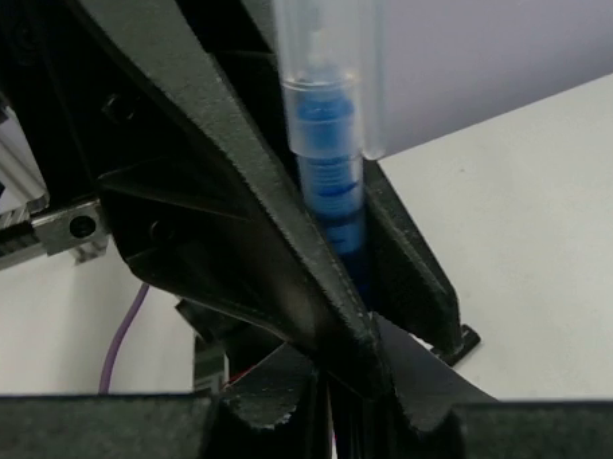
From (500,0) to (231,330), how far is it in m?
0.514

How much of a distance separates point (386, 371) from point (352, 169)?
3.5 centimetres

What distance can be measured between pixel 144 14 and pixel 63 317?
2.300 ft

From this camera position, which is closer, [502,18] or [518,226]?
[518,226]

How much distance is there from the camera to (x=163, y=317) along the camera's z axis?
0.647 meters

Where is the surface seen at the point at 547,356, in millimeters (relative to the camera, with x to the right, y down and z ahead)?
(211, 111, 442)

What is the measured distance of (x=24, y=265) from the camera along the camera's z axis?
83.3cm

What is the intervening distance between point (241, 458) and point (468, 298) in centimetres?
50.4

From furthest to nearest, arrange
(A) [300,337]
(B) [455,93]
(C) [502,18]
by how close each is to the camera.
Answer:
(B) [455,93] > (C) [502,18] > (A) [300,337]

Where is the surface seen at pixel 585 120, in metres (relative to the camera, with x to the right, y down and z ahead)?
(0.349, -0.138, 0.629)

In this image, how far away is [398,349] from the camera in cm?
10.0

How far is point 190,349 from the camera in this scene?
0.597 meters

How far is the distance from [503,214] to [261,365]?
20.84 inches

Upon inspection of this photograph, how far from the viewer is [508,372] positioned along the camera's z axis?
44.6cm

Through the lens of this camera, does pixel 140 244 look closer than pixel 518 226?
Yes

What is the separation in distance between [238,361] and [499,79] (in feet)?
1.671

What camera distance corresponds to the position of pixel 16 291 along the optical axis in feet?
2.599

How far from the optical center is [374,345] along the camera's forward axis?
8.7 centimetres

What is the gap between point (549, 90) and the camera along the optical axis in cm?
73.1

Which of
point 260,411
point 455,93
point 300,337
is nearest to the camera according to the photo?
point 260,411

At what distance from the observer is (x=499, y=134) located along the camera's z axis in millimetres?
666

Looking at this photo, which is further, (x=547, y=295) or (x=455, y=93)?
(x=455, y=93)

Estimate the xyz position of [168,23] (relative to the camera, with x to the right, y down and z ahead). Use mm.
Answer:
(-23, -35, 92)
